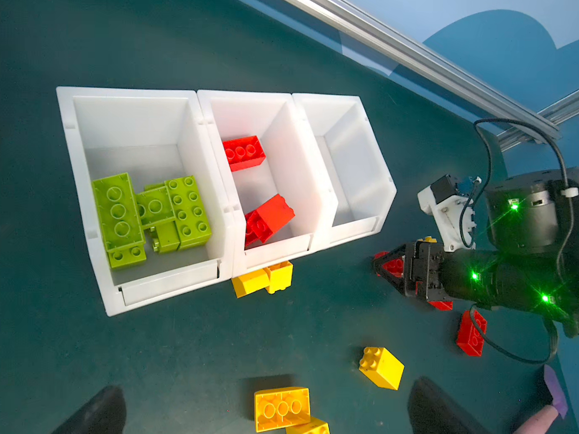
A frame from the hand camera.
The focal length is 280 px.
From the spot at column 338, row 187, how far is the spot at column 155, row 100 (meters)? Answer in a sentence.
The spot at column 338, row 187 and the spot at column 155, row 100 are 0.28 m apart.
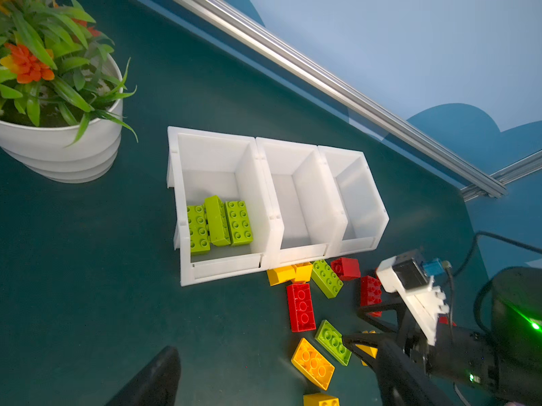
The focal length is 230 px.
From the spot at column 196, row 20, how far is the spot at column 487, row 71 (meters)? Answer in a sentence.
The spot at column 196, row 20 and the spot at column 487, row 71 are 0.63 m apart.
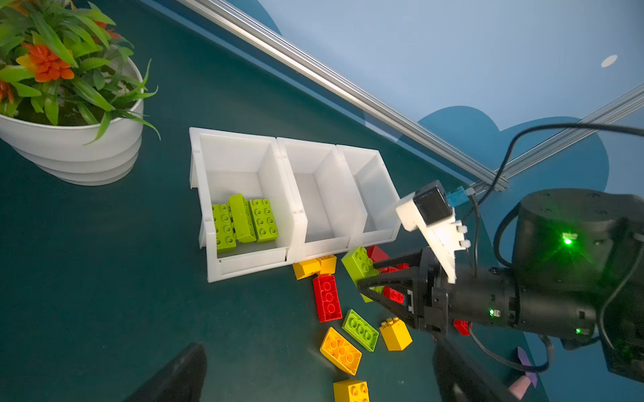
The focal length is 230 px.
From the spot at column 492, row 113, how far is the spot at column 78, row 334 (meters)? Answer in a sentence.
The spot at column 492, row 113 and the spot at column 78, row 334 are 0.94 m apart.
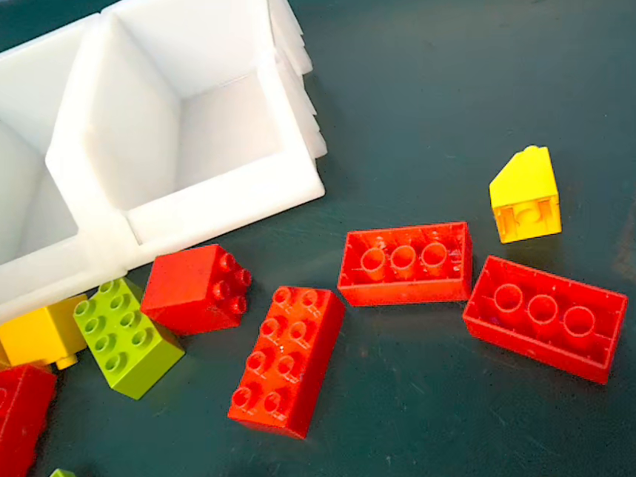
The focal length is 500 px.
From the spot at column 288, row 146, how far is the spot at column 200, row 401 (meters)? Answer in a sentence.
The spot at column 288, row 146 and the spot at column 200, row 401 are 0.13 m apart.
